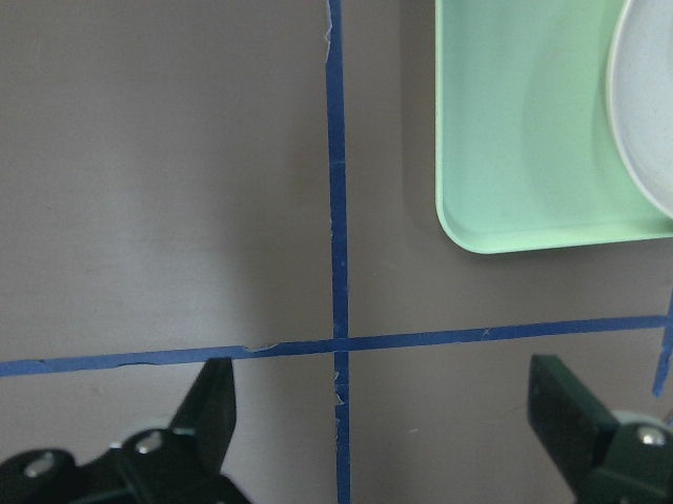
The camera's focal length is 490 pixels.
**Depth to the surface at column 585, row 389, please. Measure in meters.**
0.122 meters

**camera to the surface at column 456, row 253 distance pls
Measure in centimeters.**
31.8 centimeters

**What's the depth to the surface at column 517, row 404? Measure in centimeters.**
35.9 centimeters

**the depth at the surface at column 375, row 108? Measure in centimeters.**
28.6 centimeters

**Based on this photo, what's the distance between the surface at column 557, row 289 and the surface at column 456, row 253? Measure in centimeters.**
7.8 centimeters

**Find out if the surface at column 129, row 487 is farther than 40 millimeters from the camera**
Yes

